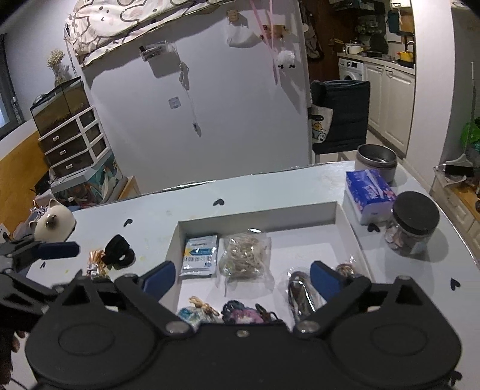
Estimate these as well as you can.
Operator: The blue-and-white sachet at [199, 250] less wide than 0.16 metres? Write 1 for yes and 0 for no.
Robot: 1
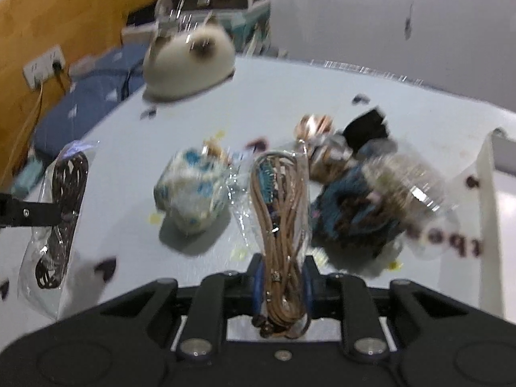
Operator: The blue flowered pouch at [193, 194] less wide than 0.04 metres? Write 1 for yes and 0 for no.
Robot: 0
